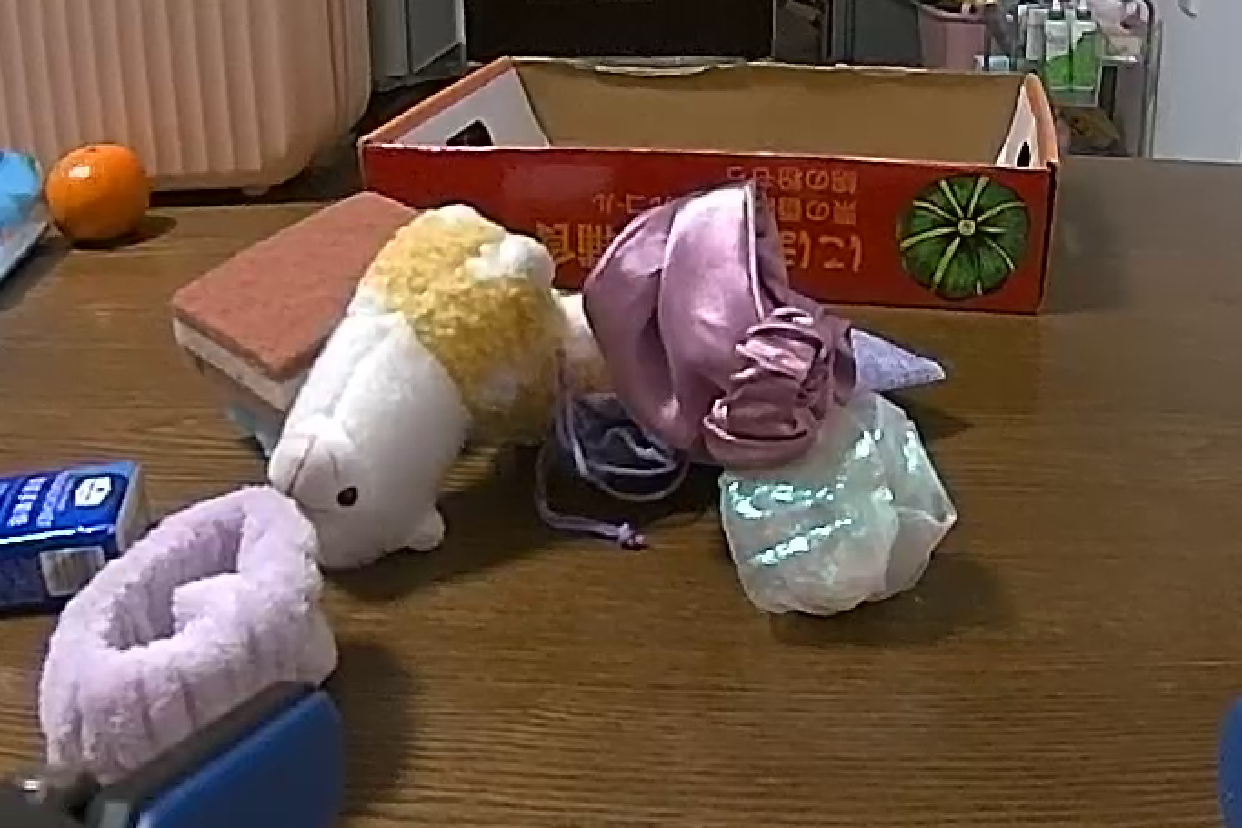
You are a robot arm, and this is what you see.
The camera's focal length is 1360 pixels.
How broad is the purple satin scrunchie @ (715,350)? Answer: 59 mm
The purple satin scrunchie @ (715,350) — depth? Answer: 383 mm
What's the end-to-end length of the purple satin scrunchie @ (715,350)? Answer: 85 mm
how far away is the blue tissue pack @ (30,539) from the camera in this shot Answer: 371 mm
